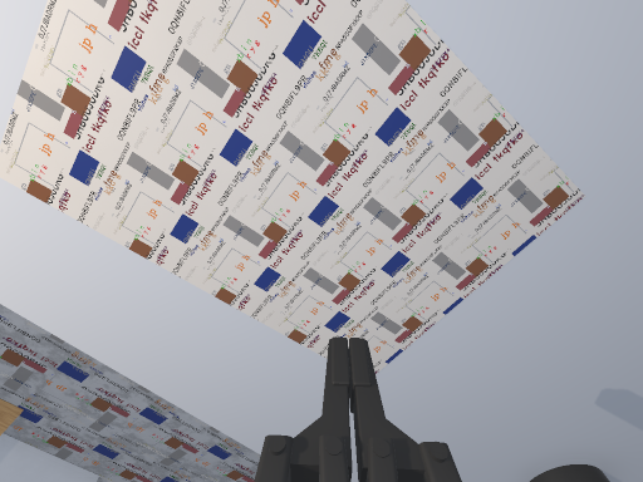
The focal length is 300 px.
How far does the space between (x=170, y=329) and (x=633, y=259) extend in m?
0.343

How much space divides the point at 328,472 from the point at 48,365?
164.5 centimetres

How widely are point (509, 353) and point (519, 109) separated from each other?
0.630 ft

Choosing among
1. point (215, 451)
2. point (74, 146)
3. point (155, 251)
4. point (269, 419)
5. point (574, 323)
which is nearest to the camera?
point (74, 146)

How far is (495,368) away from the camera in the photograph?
0.856 feet

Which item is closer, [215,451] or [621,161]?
[621,161]

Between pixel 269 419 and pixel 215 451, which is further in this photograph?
pixel 215 451

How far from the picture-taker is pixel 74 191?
185 millimetres

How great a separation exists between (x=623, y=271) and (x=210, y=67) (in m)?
0.306

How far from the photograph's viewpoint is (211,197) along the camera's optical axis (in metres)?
0.189

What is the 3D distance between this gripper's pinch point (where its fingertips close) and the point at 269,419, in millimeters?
209

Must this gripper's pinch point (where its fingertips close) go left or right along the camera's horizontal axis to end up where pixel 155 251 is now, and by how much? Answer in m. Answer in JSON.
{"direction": "left", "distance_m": 0.122}

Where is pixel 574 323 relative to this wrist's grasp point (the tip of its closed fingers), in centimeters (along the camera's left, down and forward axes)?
(-19.0, 2.0, 11.8)

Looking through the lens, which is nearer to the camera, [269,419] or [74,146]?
[74,146]

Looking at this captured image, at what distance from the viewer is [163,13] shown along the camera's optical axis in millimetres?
148

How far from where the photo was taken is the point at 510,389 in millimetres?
273

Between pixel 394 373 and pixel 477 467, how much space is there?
0.586ft

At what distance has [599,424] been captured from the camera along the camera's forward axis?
29.9 cm

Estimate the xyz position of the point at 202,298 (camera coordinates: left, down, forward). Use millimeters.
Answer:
(86, 42, 222)

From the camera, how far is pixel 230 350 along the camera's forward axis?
245 millimetres

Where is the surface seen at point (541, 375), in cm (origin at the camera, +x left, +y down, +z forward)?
(-19.3, 11.8, 26.6)

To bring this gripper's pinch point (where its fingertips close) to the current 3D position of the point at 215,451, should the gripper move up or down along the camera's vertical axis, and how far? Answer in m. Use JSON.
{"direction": "down", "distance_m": 0.985}

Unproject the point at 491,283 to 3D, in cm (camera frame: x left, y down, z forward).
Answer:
(-12.4, 3.1, 22.2)

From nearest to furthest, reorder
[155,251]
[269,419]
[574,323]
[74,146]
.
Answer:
1. [74,146]
2. [155,251]
3. [574,323]
4. [269,419]

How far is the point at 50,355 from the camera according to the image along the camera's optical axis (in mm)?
1196

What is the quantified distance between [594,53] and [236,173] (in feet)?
0.672

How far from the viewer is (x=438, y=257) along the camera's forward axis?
0.695 ft
